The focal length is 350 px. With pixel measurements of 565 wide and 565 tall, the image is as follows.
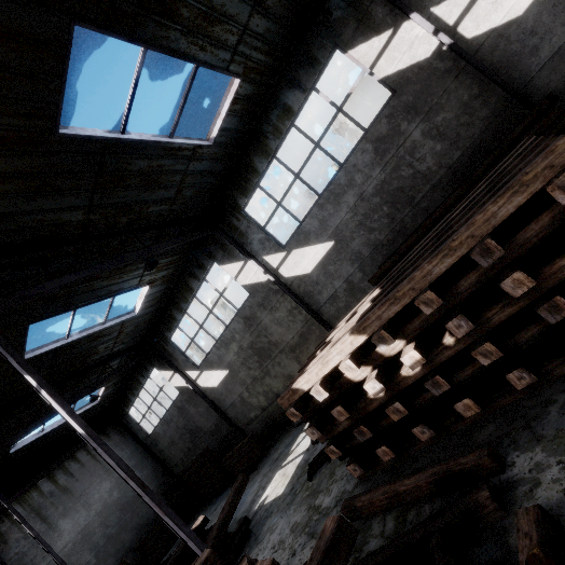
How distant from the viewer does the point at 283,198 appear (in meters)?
11.6

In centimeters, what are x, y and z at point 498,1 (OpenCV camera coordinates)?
(463, -600, 786)

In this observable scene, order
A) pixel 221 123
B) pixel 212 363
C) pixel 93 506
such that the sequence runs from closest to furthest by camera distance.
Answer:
1. pixel 221 123
2. pixel 212 363
3. pixel 93 506

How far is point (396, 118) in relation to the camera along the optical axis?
940 centimetres

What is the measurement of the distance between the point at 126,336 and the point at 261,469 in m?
8.30

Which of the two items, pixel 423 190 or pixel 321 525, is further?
pixel 423 190

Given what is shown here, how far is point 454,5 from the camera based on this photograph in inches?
323

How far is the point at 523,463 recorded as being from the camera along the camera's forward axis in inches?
138

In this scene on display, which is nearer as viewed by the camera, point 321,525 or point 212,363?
point 321,525

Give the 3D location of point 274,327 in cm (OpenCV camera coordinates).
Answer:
(-34, 180, 1353)

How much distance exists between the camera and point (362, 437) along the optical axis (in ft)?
17.5

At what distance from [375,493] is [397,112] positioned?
887 centimetres

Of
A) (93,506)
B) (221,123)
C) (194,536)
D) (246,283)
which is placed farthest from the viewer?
(93,506)

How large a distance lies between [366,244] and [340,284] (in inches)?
64.2

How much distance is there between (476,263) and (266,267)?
8984 mm

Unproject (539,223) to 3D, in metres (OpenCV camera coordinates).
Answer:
(2.67, -0.60, 3.68)

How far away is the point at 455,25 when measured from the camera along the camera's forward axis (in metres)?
8.29

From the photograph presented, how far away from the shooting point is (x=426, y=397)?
16.0 feet

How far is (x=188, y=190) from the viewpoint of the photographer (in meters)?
11.0

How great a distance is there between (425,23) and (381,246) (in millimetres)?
5381

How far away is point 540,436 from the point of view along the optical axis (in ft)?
11.8

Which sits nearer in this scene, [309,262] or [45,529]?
[309,262]

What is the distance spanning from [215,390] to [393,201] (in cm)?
1182
